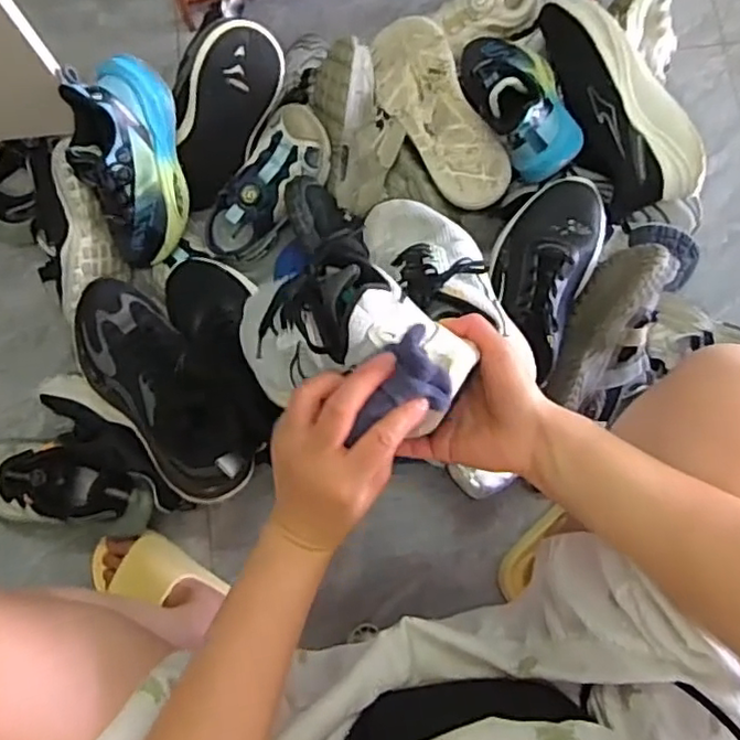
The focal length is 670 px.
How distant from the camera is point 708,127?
3.117 ft

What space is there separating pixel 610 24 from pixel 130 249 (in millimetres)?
620

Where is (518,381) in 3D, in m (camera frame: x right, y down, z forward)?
(0.098, 0.007, 0.436)

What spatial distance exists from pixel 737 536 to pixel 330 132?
634 millimetres

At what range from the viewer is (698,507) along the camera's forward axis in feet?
1.27

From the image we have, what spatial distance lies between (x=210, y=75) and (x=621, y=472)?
0.63m

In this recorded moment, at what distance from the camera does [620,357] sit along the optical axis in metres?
0.75

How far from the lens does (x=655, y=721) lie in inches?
17.77

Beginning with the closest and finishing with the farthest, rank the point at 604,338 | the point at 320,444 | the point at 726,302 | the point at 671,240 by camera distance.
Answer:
the point at 320,444 → the point at 604,338 → the point at 671,240 → the point at 726,302

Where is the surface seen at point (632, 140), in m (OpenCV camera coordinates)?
(0.296, -0.259, 0.749)

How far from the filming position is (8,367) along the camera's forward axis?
2.875 feet

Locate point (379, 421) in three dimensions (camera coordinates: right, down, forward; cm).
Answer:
(0.6, 3.1, 40.0)

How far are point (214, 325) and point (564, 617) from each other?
443 mm

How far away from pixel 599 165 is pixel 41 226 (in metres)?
0.68

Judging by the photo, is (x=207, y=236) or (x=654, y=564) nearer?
(x=654, y=564)

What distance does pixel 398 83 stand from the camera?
2.803 ft

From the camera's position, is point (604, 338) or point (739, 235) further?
point (739, 235)

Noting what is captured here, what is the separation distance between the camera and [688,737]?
1.474 ft

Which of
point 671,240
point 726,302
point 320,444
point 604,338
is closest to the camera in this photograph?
point 320,444

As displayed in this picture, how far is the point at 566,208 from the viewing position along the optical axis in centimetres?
75.4

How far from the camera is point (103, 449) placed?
2.552 feet

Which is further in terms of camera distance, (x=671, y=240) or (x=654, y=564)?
(x=671, y=240)

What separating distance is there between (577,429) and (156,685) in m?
0.32
